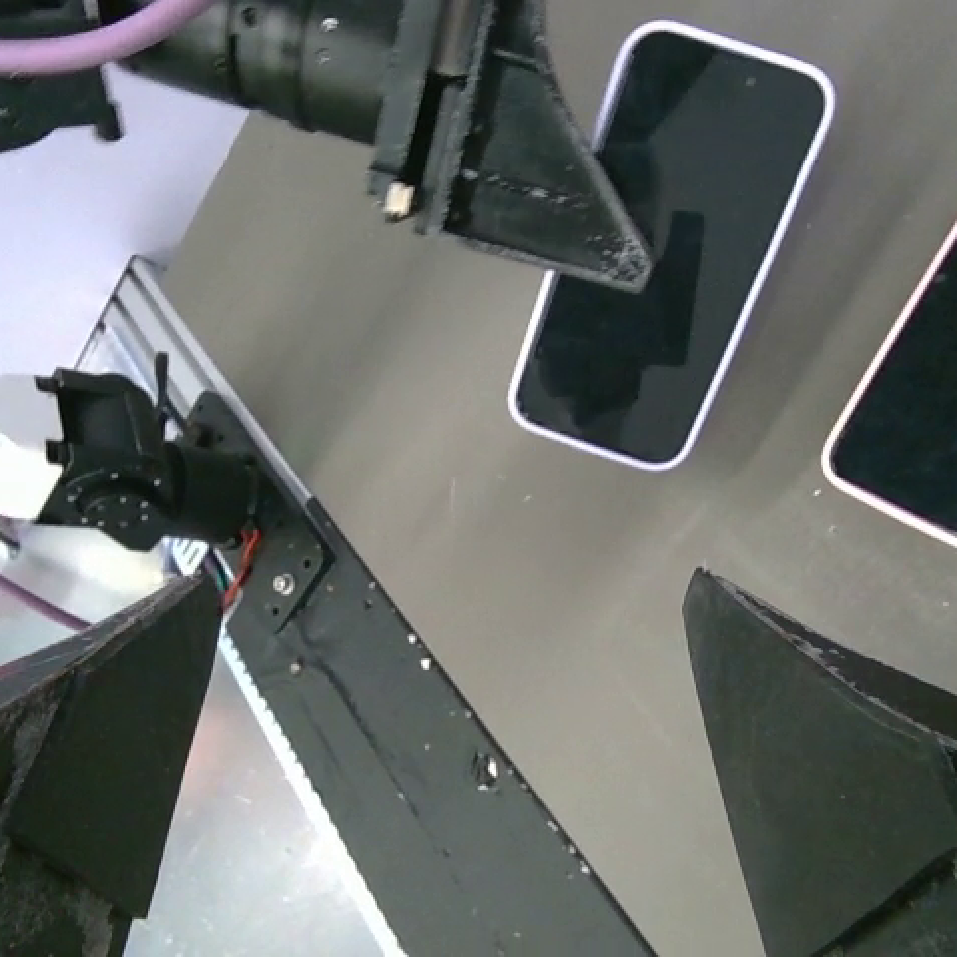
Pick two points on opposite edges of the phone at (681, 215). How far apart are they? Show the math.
Physical size ≈ 15.0 cm
Edge pixels: (602, 453), (739, 43)
Size in the image = √((739 − 602)² + (453 − 43)²) = 432 px
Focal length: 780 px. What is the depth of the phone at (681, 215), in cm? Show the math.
Distance = focal length × physical size / size in the image = 780 × 15.0 / 432 = 27.1 cm
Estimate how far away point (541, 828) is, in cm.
37.0
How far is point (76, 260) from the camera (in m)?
0.690
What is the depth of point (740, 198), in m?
0.270
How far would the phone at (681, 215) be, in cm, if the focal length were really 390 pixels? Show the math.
Distance = focal length × physical size / size in the image = 390 × 15.0 / 432 = 13.5 cm
